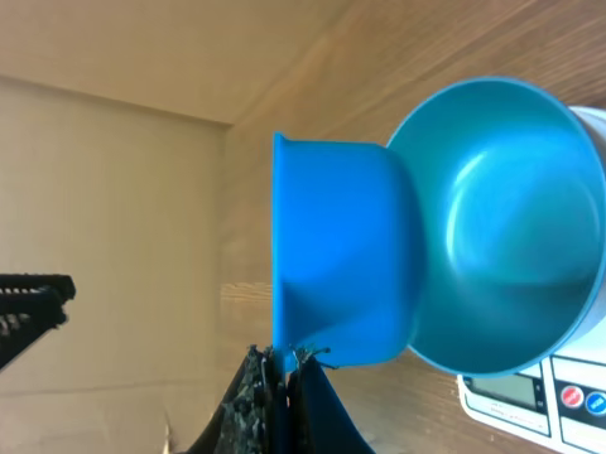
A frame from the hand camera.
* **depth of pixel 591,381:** 24.2 centimeters
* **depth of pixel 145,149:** 82.8 centimeters
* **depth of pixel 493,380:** 30.0 centimeters
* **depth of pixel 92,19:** 56.4 centimeters
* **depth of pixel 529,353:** 21.4 centimeters
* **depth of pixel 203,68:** 68.8 centimeters
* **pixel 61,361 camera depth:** 75.6 centimeters
